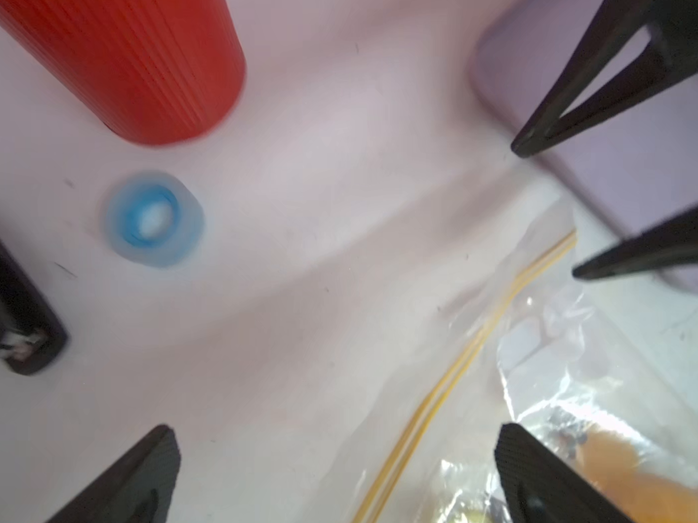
Check whether the distance from the camera to point (300,101) exceeds 41 cm.
=> no
Point (186,356) is how far from point (661,411)? Answer in a sentence.
=> Going straight from point (661,411) to point (186,356) covers 27.7 cm.
Of point (433,3) and point (186,356), is the latter farther from the camera?
=> no
Along the viewing direction, how far away is point (499,256)? Answer in a sentence.
=> Point (499,256) has a depth from the camera of 21.6 cm.
Say the depth of point (661,411). Answer in a sentence.
=> Looking through the camera, point (661,411) is about 20.4 cm away.
Depth to point (693,59), please. Answer in a sentence.
=> The depth of point (693,59) is 14.7 cm.
How far off is point (483,106) from whoever took this picture? Answer in a sentence.
=> The range from the camera to point (483,106) is 23.6 cm.
What's the straight distance from point (693,59) over to point (433,3)? Answer in a sentence.
=> Between point (693,59) and point (433,3), the distance is 16.8 cm.
